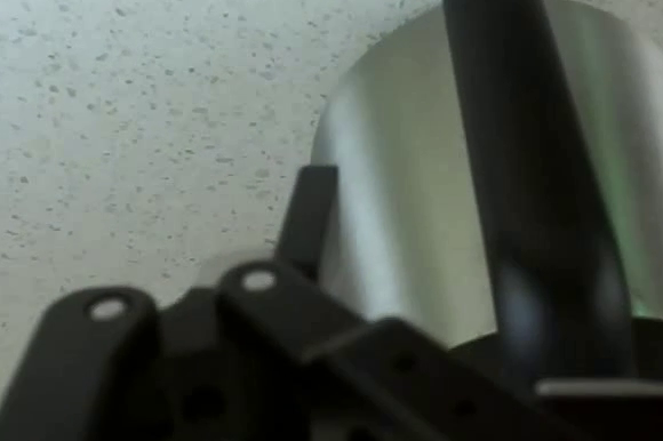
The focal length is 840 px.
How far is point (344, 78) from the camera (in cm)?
31.0
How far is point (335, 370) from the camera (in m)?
0.090
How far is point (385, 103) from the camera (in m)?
0.274
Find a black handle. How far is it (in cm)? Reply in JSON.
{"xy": [558, 283], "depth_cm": 17.5}
